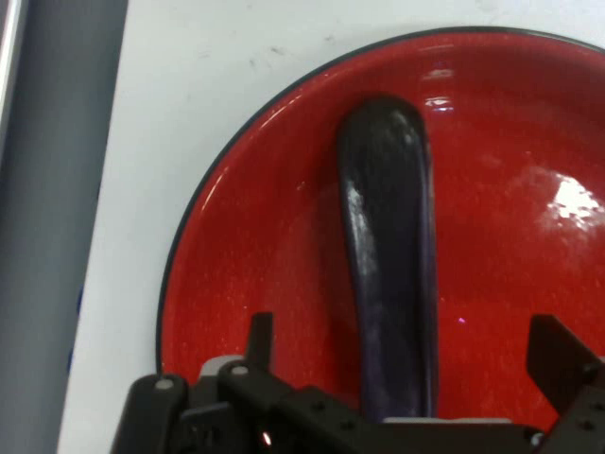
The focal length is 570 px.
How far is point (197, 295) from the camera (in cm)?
23.9
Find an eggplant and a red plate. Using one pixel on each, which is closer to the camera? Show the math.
Eggplant: pixel (388, 236), depth ~ 21.5 cm
Red plate: pixel (246, 275), depth ~ 24.9 cm
Compare the depths: 21.5 < 24.9
Closer: eggplant
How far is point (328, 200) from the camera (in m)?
0.249
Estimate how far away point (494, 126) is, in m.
0.240
